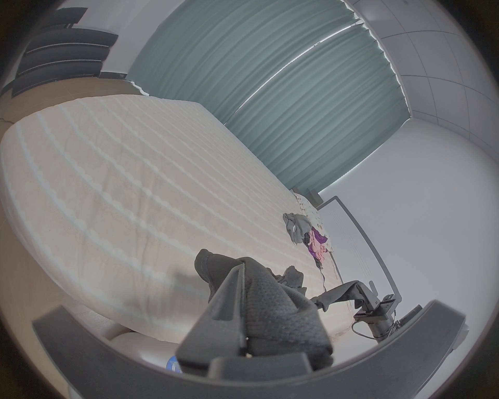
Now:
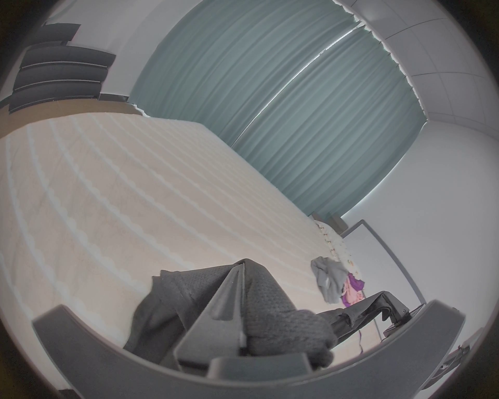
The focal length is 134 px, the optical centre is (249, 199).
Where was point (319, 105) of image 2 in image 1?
[305, 93]
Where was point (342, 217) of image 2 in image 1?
[319, 193]
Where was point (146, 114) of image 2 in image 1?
[144, 91]
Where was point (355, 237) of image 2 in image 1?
[328, 210]
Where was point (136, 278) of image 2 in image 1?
[185, 189]
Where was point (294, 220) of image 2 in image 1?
[273, 186]
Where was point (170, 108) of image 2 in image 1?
[168, 86]
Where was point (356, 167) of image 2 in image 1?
[334, 150]
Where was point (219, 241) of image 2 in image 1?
[222, 183]
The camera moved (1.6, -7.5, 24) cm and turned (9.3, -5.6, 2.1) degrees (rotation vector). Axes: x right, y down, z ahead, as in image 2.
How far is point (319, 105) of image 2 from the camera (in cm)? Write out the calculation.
Same point in image 1: (305, 93)
Lens distortion: too large to triangulate
Depth ≈ 112.9 cm
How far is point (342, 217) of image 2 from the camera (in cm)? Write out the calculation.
Same point in image 1: (319, 193)
Lens distortion: too large to triangulate
Depth ≈ 162.8 cm
